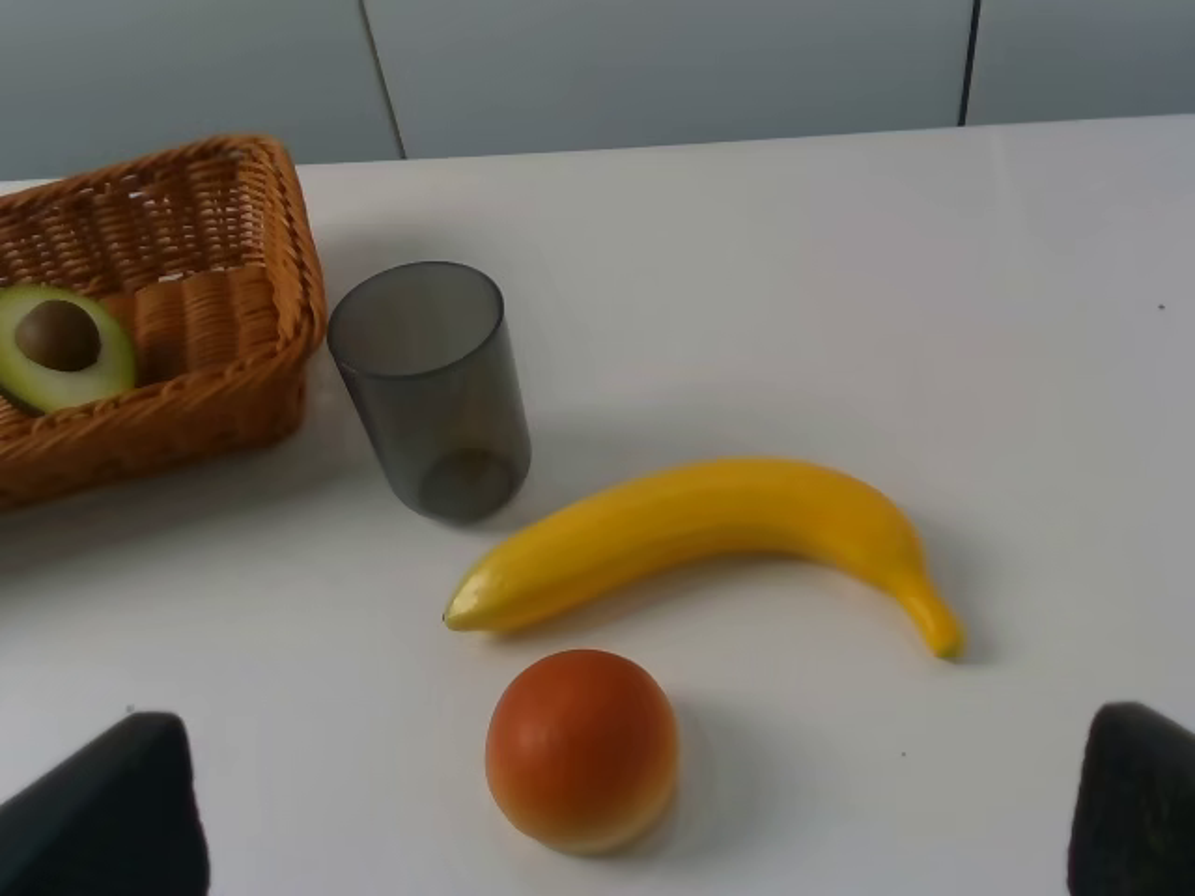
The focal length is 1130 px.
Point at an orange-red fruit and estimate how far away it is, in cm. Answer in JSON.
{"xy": [583, 751], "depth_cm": 36.0}
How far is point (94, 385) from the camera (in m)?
0.526
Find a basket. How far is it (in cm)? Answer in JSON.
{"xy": [189, 238], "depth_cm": 61.3}
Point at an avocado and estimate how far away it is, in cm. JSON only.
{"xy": [68, 355], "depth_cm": 53.0}
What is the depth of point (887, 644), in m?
0.435
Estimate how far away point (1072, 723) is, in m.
0.408
